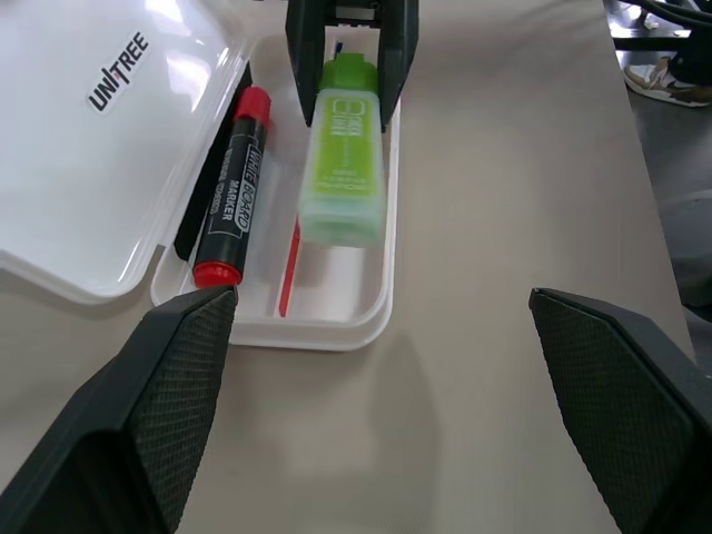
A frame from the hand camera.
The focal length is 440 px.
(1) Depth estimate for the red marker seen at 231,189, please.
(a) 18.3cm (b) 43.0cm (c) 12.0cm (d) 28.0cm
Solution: a
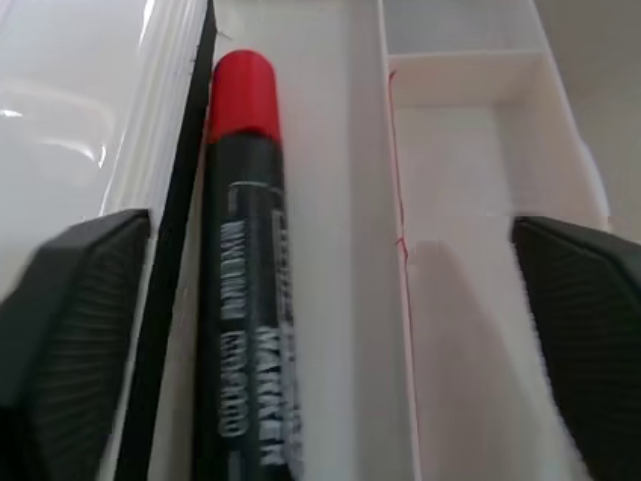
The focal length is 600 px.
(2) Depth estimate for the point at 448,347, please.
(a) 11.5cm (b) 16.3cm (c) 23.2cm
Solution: a
